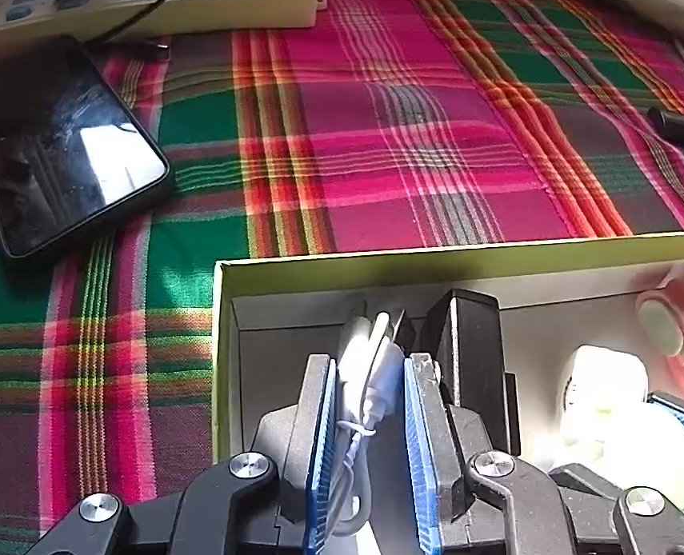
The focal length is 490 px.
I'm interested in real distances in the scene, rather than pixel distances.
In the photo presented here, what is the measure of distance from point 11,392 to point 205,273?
80 millimetres

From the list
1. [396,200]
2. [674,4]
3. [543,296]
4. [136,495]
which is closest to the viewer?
[136,495]

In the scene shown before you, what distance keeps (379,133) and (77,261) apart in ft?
0.45

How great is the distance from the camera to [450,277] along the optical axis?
0.459 feet

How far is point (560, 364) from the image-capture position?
0.493 feet

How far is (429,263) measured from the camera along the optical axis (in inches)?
5.28

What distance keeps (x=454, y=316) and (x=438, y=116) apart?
129 millimetres

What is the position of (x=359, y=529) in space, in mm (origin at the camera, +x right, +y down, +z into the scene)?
(4, 65, 116)

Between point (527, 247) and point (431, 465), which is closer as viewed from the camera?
point (431, 465)

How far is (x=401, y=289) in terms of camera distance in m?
0.14

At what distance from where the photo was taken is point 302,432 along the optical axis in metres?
0.09

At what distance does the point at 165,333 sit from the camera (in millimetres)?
149

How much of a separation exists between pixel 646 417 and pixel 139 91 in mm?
252

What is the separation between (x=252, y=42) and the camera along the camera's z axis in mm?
251

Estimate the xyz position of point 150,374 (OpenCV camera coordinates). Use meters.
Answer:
(-0.059, 0.030, 0.141)

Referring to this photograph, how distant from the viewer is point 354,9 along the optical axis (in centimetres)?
28.8

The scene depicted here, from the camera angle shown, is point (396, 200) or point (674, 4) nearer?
point (396, 200)

